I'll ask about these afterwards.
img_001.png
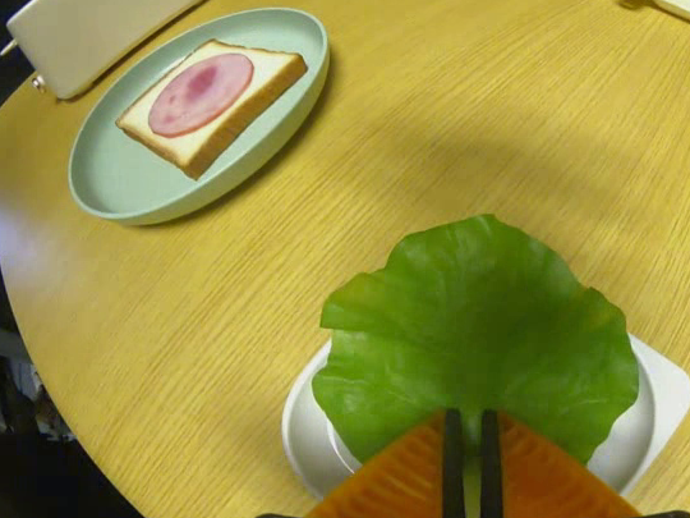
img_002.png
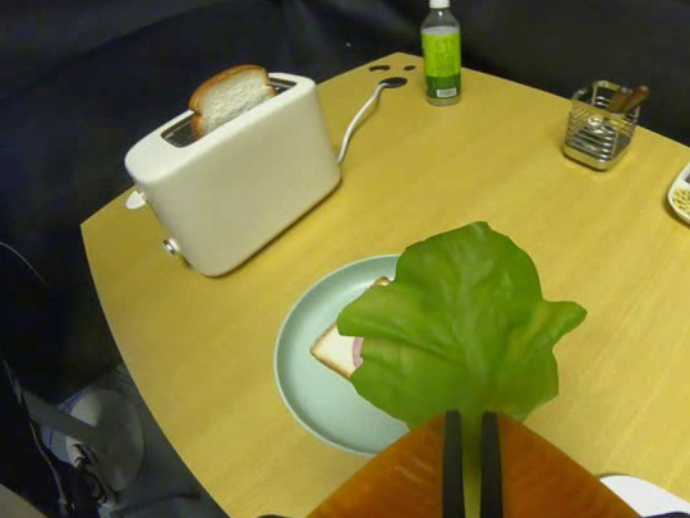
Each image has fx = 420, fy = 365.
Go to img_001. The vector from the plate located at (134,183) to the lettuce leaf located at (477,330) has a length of 23.7 cm.
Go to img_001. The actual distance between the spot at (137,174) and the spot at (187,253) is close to 8.4 cm.
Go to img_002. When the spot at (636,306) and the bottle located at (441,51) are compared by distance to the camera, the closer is the spot at (636,306).
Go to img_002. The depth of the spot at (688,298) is 29.6 cm.
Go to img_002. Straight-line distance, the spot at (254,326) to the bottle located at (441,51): 51.2 cm.
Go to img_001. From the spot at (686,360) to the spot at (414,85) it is 24.3 cm.
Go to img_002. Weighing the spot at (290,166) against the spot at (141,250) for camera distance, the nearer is the spot at (290,166).
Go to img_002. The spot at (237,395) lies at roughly 35.7 cm from the camera.
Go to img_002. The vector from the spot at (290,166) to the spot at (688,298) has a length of 43.9 cm.
